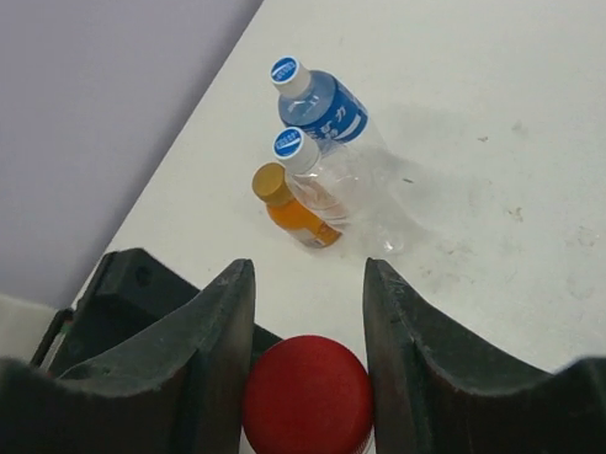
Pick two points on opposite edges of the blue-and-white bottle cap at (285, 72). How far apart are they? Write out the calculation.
Actual size ≈ 3.4 cm
Endpoints: (275, 62), (303, 90)
Size in pixels = √((303 - 275)² + (90 - 62)²) = 40 px
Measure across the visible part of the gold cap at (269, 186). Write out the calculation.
Actual size ≈ 4.4 cm
Endpoints: (263, 165), (276, 206)
Size in pixels = √((276 - 263)² + (206 - 165)²) = 43 px
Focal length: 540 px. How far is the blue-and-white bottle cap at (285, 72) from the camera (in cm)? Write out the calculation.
Depth = focal length · actual size / size in pixels = 540 · 3.4 / 40 = 45.9 cm
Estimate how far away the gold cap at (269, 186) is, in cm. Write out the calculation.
Depth = focal length · actual size / size in pixels = 540 · 4.4 / 43 = 55.3 cm
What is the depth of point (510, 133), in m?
0.568
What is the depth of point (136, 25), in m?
0.742
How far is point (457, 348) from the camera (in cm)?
8.3
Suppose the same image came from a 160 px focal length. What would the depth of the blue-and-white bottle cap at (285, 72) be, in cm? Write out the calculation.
Depth = focal length · actual size / size in pixels = 160 · 3.4 / 40 = 13.6 cm
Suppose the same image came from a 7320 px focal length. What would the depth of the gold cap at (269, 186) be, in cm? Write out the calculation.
Depth = focal length · actual size / size in pixels = 7320 · 4.4 / 43 = 749.0 cm
